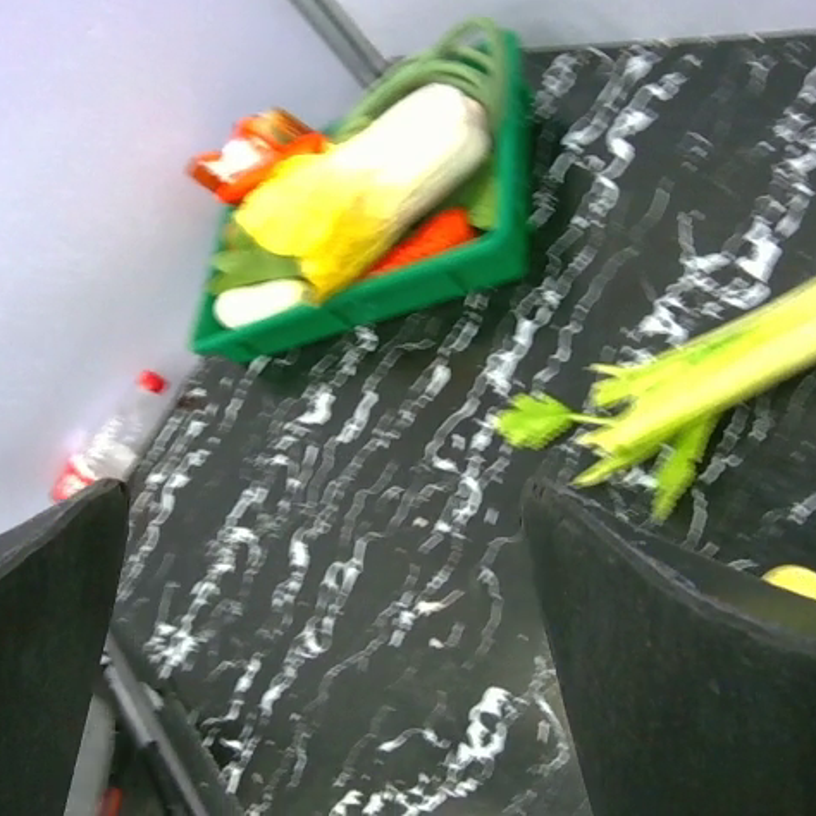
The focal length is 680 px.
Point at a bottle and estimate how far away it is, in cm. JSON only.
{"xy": [116, 446], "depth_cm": 81.2}
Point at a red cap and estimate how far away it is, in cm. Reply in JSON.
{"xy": [150, 381], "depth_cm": 80.6}
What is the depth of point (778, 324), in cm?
37.8
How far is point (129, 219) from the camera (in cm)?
75.8
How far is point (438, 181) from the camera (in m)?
0.543
